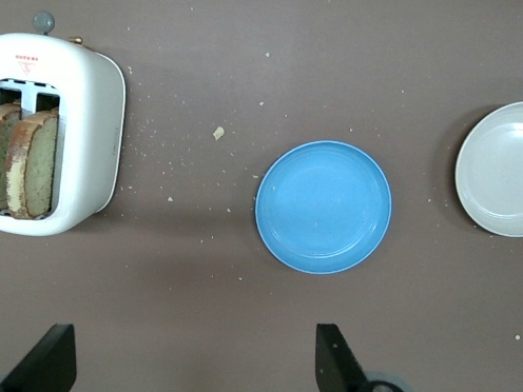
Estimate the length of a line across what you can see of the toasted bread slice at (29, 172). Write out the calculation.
Physical size ≈ 10.3 cm
Edges: (26, 218), (34, 114)
Size in pixels = √((34 - 26)² + (218 - 114)²) = 104 px
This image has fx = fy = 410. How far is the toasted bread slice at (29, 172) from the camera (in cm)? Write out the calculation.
Depth = focal length × physical size / size in pixels = 410 × 10.3 / 104 = 40.6 cm
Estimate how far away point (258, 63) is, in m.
0.587
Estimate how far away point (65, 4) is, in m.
0.574
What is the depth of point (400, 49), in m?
0.584
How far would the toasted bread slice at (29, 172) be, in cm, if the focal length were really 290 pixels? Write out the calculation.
Depth = focal length × physical size / size in pixels = 290 × 10.3 / 104 = 28.7 cm
